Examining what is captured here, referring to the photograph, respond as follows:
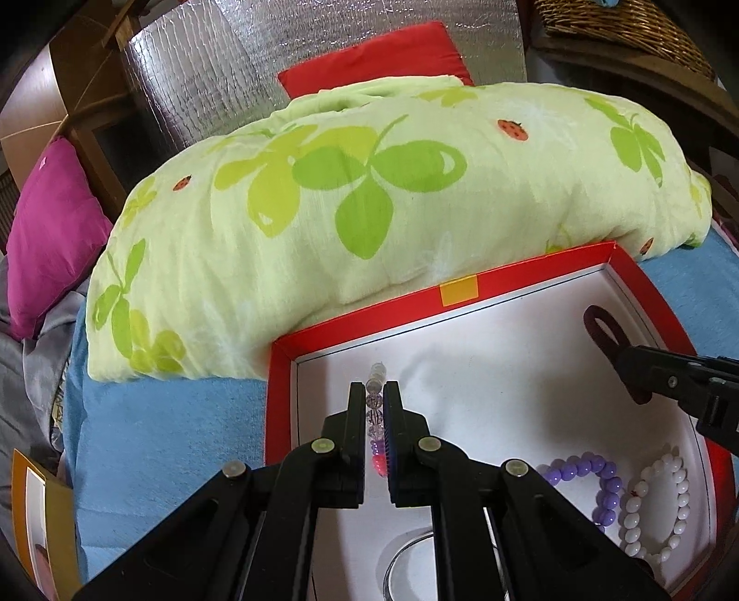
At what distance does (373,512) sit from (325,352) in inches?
4.32

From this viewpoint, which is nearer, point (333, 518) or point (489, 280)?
point (333, 518)

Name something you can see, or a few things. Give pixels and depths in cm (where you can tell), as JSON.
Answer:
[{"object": "red cushion", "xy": [383, 60]}, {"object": "magenta cushion", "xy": [50, 230]}, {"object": "wicker basket", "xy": [623, 33]}, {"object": "white bead bracelet", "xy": [655, 504]}, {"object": "purple bead bracelet", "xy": [596, 476]}, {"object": "large light green pillow", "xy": [369, 194], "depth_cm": 13.2}]

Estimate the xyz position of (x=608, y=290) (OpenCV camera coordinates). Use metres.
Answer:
(0.180, -0.020, 0.156)

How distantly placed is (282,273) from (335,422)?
3.54 inches

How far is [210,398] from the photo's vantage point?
206mm

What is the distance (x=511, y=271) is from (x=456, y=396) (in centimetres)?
8.6

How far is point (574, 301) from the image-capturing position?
0.528ft

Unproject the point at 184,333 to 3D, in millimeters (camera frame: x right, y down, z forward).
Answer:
(-122, 10, 158)

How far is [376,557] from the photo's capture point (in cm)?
10.9

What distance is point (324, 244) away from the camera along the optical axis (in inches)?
5.69

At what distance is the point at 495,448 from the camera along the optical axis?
0.128 m

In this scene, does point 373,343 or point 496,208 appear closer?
point 496,208

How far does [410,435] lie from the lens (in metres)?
0.082

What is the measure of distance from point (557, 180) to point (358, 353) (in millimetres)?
166

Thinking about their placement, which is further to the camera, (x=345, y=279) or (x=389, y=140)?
(x=345, y=279)

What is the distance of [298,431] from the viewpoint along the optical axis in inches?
6.54

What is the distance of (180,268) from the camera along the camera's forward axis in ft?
0.490
